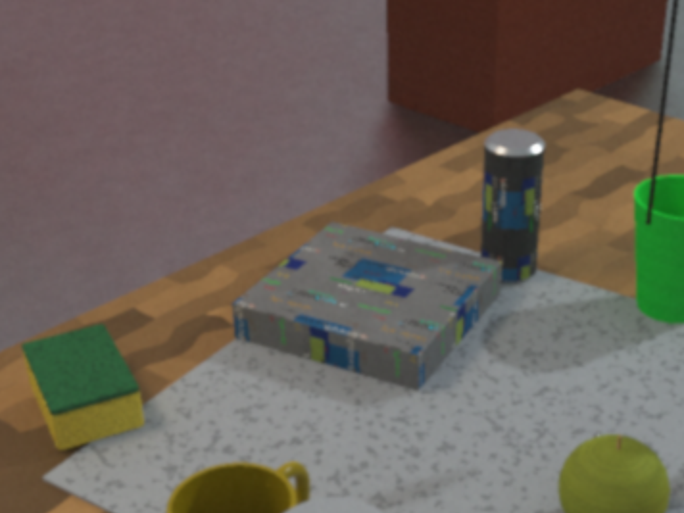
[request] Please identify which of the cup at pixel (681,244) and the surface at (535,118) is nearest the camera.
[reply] cup at pixel (681,244)
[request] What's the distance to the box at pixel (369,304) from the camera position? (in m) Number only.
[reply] 0.953
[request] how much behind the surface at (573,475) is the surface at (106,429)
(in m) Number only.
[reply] 0.137
